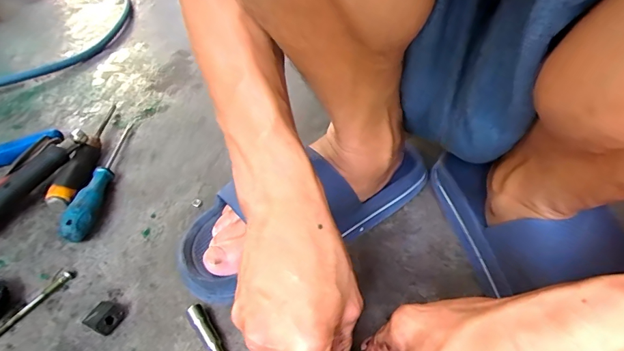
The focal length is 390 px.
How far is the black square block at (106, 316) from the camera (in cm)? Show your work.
Opposite edges: (119, 303), (94, 330)
Real size across the view: about 3.1 cm
Size in the image = sqrt((119 - 94)^2 + (330 - 303)^2) = 37 px
Depth = focal length * real size / size in the image = 390 * 3.1 / 37 = 32.7 cm
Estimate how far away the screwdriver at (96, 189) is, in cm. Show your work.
Opposite edges: (133, 125), (58, 228)
Real size across the view: about 14.6 cm
Size in the image = sqrt((133 - 58)^2 + (228 - 125)^2) = 127 px
Depth = focal length * real size / size in the image = 390 * 14.6 / 127 = 44.8 cm
